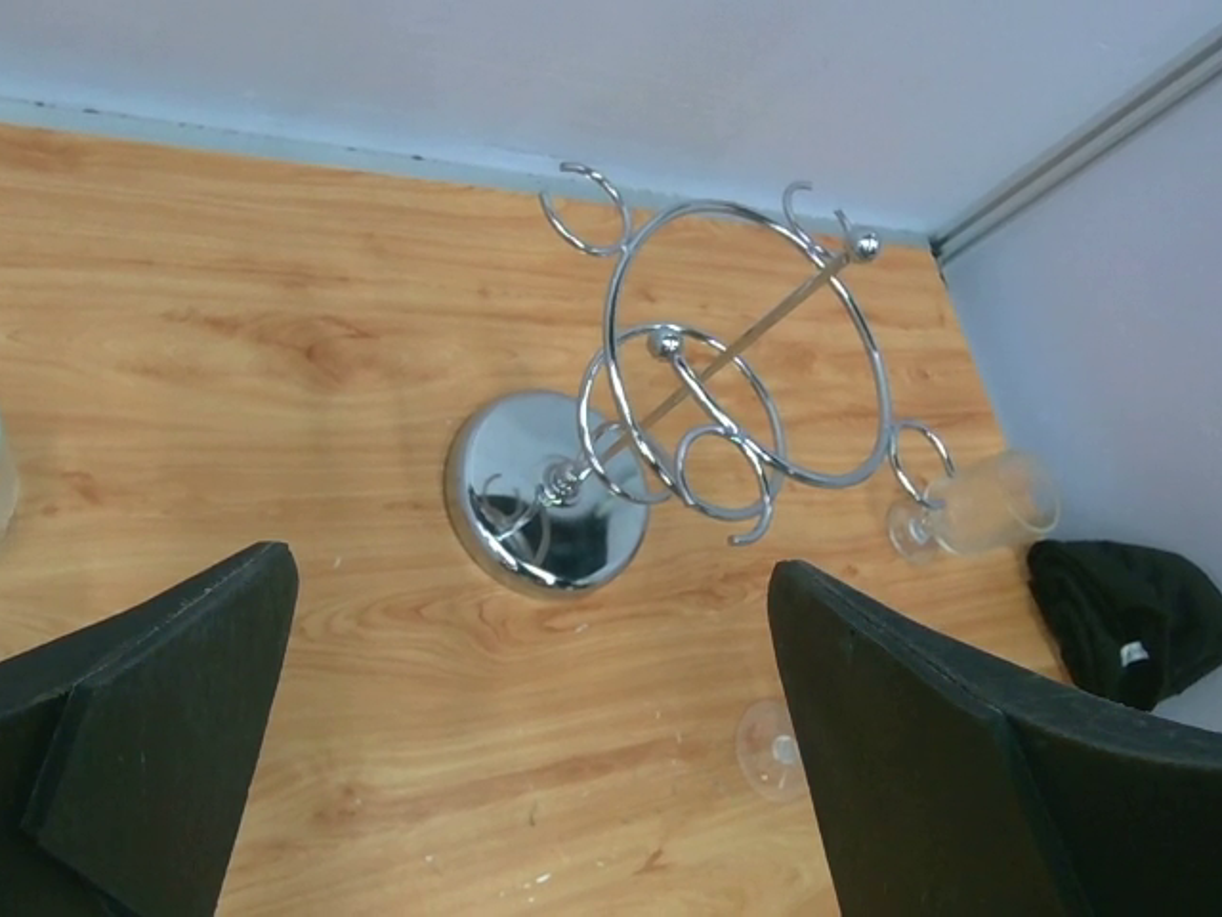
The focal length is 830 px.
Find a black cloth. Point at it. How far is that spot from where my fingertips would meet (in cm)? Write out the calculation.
Where the fingertips would meet: at (528, 569), depth ≈ 14.9 cm
Black cloth: at (1144, 621), depth ≈ 68.8 cm
Forward = object depth − fingertip depth = 68.8 − 14.9 = 53.9 cm
Right of the fingertips ≈ 51.8 cm
Down from the fingertips ≈ 11.2 cm
Straight-line distance = √(forward² + right² + down²) = √(53.9² + 51.8² + 11.2²) = 75.6 cm
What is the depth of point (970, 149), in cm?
79.1
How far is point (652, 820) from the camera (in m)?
0.514
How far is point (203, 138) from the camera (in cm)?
56.1
